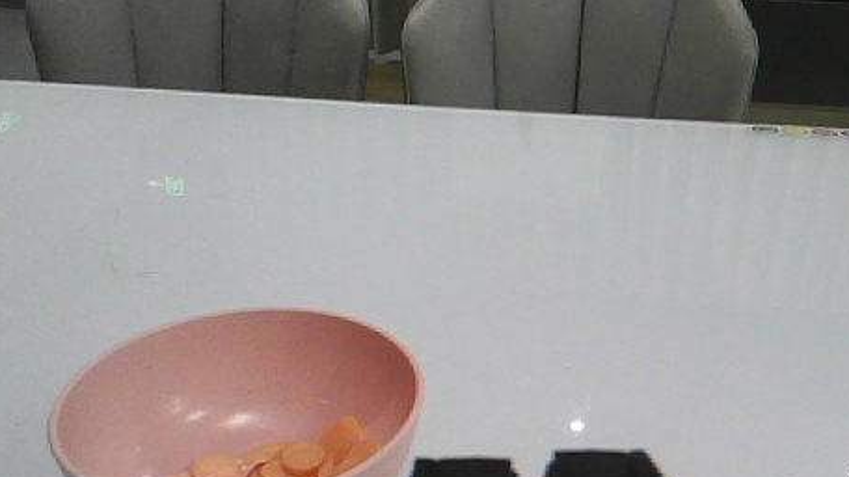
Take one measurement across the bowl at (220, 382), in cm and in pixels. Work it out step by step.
Real size ~ 12.2 cm
Opposite edges: (51, 442), (410, 442)
Size in pixels = 410 - 51 = 359 px
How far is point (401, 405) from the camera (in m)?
0.381
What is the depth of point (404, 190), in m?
0.707
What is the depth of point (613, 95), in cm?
132.7
